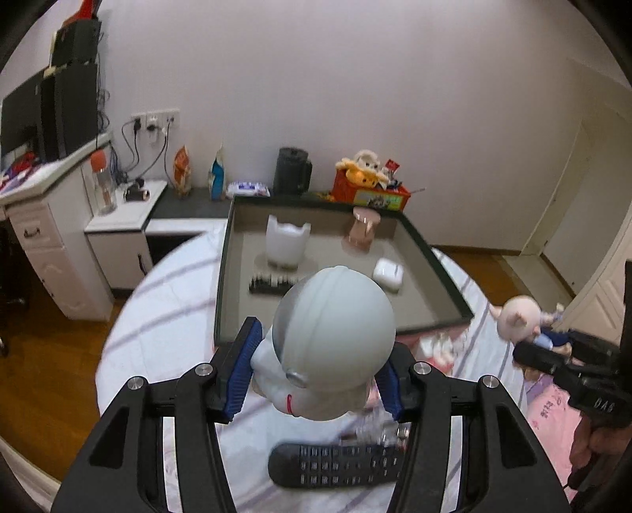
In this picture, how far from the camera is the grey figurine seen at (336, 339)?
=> Around 3.0 inches
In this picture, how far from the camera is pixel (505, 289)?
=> Around 64.6 inches
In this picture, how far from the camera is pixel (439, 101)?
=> Around 38.1 inches
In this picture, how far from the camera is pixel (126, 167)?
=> Around 34.0 inches
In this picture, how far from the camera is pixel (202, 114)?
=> Around 33.0 inches
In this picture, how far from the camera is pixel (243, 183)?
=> Around 42.3 inches
